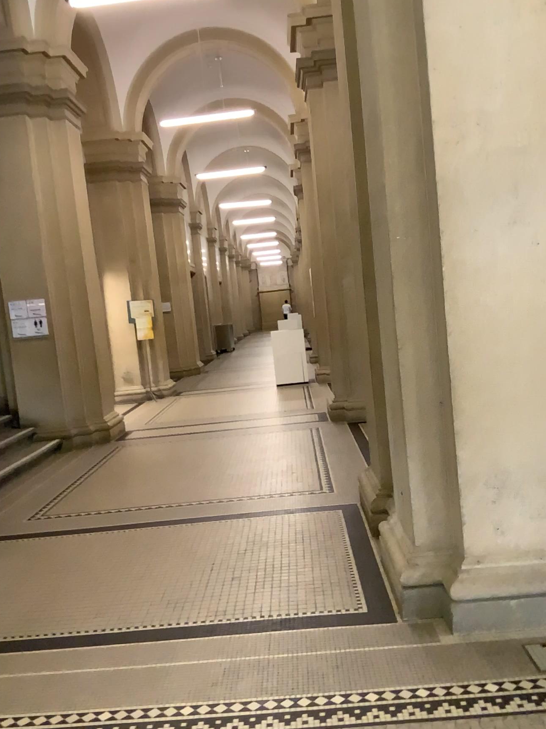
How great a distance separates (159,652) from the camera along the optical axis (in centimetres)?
293

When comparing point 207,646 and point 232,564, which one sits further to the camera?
point 232,564

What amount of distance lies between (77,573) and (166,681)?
1.49 metres

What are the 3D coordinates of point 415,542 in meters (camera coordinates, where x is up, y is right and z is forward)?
(-0.81, 0.65, 3.09)

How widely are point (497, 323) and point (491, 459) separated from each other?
1.89 ft

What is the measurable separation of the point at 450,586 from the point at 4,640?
2090mm

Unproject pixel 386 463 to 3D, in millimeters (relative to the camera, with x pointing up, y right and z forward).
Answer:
(-573, 665, 3930)

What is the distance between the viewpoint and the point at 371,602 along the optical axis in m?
3.23

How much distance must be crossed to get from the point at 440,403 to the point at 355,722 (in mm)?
1333

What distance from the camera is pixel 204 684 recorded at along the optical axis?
2.64 metres

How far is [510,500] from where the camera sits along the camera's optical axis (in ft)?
9.46

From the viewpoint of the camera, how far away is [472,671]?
256cm

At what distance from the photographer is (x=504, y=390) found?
9.34 ft

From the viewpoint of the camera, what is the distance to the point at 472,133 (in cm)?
276

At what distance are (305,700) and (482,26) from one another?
270 cm

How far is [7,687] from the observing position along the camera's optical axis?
109 inches

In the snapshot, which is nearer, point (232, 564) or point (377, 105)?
point (377, 105)

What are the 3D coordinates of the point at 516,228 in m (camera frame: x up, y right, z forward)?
(0.56, 1.00, 2.79)

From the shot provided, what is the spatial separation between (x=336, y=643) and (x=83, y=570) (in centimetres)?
183

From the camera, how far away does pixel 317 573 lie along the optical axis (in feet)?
11.9
